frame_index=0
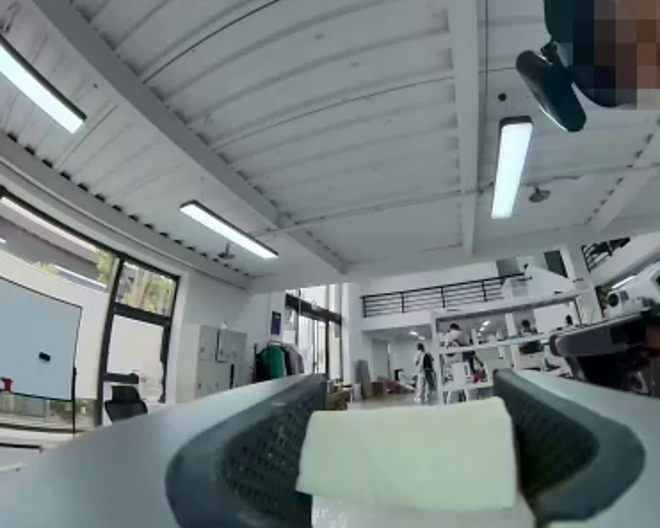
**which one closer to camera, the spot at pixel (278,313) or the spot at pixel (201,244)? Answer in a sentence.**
The closer one is the spot at pixel (201,244).

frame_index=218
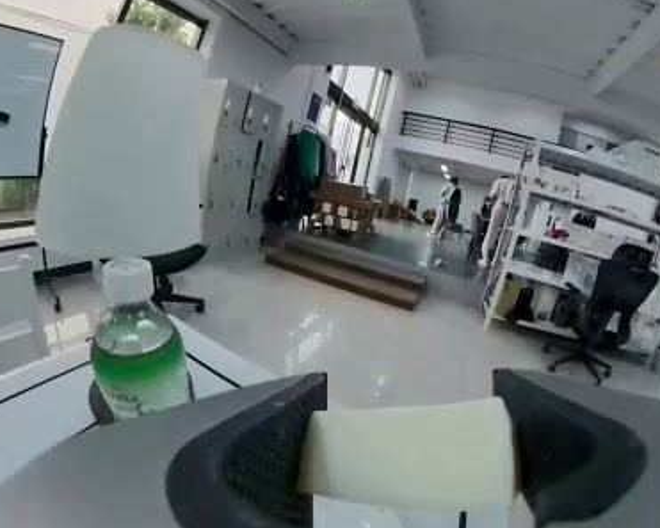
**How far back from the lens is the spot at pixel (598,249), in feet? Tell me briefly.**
5.6 feet from the camera.

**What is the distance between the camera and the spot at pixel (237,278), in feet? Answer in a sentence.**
It's about 9.0 feet away.

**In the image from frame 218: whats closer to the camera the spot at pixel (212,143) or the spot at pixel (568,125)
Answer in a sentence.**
The spot at pixel (212,143) is nearer.

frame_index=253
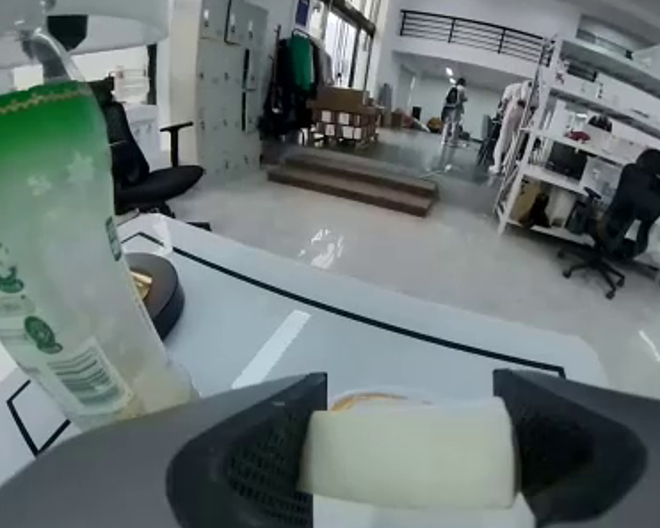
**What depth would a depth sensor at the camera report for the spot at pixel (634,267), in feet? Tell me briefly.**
Depth: 5.5 feet.

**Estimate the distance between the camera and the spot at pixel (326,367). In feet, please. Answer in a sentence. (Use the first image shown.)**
Its depth is about 20.5 feet.

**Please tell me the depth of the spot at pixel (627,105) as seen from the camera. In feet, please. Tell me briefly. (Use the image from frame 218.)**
Maybe 4.7 feet.

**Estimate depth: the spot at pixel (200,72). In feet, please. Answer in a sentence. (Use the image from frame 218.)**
It's roughly 0.7 feet from the lens.

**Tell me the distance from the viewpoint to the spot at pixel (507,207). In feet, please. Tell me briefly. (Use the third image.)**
Looks like 6.7 feet.

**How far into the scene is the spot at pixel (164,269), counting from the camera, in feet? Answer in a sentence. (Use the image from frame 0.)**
The spot at pixel (164,269) sits about 12.8 feet away.

